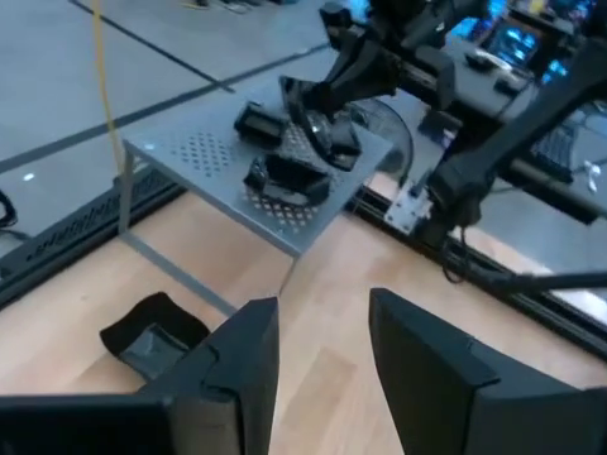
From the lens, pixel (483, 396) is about 57 mm away.
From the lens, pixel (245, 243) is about 593 mm away.
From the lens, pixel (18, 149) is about 1719 mm away.
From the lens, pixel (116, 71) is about 2457 mm away.
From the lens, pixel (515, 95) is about 980 mm away.
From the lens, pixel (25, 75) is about 2122 mm away.
